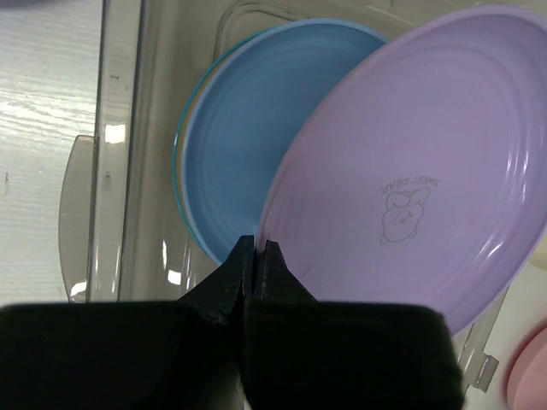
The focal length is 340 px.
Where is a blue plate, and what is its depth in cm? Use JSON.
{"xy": [253, 107], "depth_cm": 22.6}
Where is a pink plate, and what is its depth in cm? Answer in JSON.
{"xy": [407, 196], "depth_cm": 17.5}
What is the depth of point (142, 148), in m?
0.247
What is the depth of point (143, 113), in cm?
24.1
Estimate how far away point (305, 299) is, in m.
0.080
